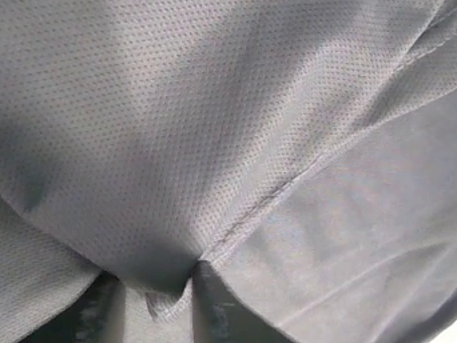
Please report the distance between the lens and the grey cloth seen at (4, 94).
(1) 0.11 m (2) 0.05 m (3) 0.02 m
(1)
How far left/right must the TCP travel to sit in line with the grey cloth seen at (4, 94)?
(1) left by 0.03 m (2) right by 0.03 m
(1)
